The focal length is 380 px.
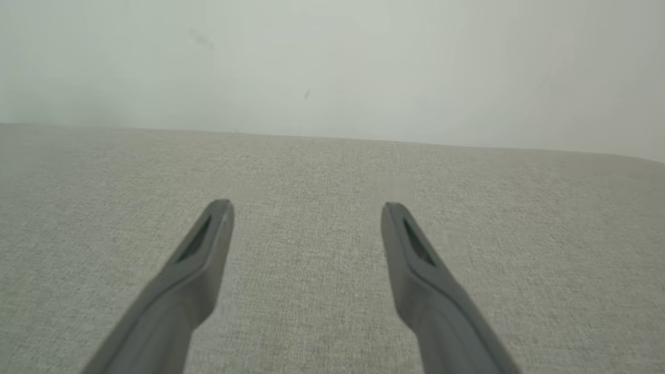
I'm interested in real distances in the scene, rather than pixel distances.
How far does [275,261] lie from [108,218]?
0.433 feet

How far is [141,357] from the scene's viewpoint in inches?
2.40

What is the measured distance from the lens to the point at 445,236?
0.868ft

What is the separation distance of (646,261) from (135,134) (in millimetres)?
476

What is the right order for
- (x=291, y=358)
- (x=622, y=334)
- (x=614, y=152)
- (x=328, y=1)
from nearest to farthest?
(x=291, y=358), (x=622, y=334), (x=328, y=1), (x=614, y=152)

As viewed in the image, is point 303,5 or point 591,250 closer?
point 591,250

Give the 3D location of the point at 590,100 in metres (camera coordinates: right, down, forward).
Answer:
(0.369, -0.124, 0.553)

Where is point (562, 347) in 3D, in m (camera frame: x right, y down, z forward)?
(0.117, 0.082, 0.196)

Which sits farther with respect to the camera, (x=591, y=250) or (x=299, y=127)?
(x=299, y=127)

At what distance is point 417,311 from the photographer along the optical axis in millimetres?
83

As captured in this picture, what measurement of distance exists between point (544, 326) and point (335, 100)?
44.9 cm

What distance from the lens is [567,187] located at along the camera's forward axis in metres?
0.339

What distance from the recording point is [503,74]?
1.796 ft

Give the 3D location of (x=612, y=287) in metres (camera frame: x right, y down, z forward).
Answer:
(0.170, 0.061, 0.233)

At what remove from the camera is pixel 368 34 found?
21.19 inches

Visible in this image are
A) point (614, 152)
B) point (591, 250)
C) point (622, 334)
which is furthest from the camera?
point (614, 152)

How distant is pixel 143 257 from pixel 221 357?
92mm

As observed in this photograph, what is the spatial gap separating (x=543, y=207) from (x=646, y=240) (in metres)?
0.070

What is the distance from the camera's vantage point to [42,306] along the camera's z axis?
19.7 centimetres

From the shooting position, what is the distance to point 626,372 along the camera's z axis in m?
0.186

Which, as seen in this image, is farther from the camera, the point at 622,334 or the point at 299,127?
the point at 299,127

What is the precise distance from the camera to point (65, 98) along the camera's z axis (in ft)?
2.061

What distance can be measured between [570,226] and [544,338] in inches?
4.71
